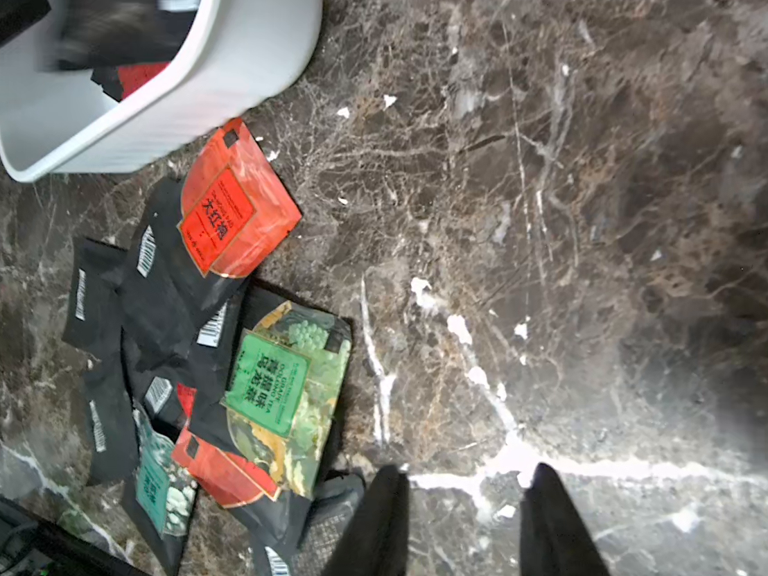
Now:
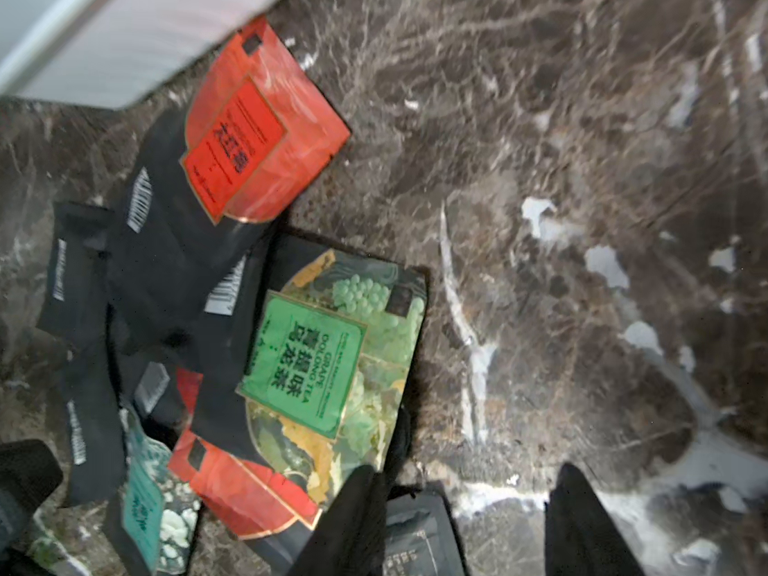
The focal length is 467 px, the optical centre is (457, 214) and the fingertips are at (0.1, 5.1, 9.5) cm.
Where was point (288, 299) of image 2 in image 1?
[257, 336]
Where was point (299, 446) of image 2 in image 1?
[264, 442]
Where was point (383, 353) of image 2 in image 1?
[321, 379]
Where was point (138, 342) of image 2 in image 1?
[147, 362]
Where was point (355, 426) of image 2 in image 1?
[302, 430]
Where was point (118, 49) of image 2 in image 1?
[132, 144]
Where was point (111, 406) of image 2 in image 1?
[126, 407]
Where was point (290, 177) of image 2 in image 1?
[258, 245]
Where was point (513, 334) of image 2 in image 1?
[405, 369]
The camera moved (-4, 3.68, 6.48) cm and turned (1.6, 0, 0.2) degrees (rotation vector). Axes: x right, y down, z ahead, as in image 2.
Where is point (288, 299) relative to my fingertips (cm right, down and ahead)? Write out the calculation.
Match in image 1: (257, 336)
Lens distortion: small, but non-square pixels can throw off triangulation
Depth ≈ 17.9 cm
Right of the camera ≈ -6.5 cm
Down from the camera ≈ 3.0 cm
From the fingertips = (right, down, depth) − fingertips = (-6.5, 3.0, 17.9) − (0.1, 5.1, 9.5) = (-6.6, -2.1, 8.4) cm
Between the fingers? no
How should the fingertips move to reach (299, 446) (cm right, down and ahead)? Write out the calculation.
Match in image 1: (264, 442)
Lens distortion: small
With the camera's turn undone = (264, 442) rotated by (-1.6, 0, -0.2) degrees = (262, 459)
Shift in x = 262 − 299 = -37 px
Pixels from centre = 262 − 457 = -195 px
Depth = (focal length × move right − pixels from centre × move ahead) ÷ shift = (467 × (-4) − (-195) × 6.48) ÷ (-37) = (-1868 − (-1263.6)) ÷ (-37) = -604.4 ÷ (-37) = 16.3 cm
Right of the camera ≈ -5.5 cm
Down from the camera ≈ 7.5 cm
From the fingertips = (right, down, depth) − fingertips = (-5.5, 7.5, 16.3) − (0.1, 5.1, 9.5) = (-5.6, 2.4, 6.8) cm
Between the fingers? no
